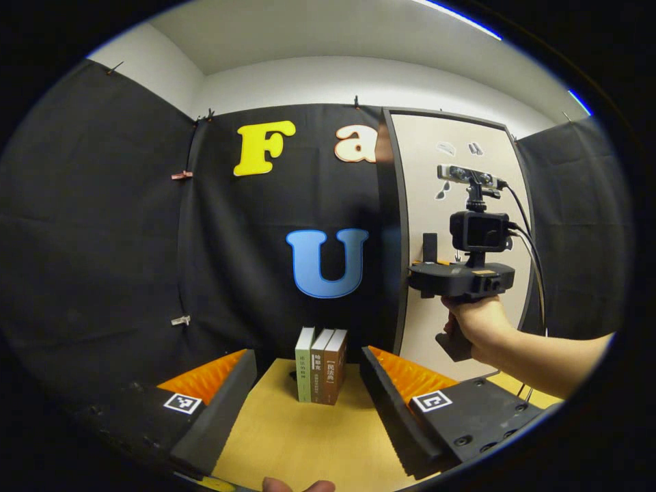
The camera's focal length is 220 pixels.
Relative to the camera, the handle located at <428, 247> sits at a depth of 41 centimetres.
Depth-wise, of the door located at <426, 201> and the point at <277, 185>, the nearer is the door located at <426, 201>.
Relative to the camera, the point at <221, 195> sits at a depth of 81 centimetres.
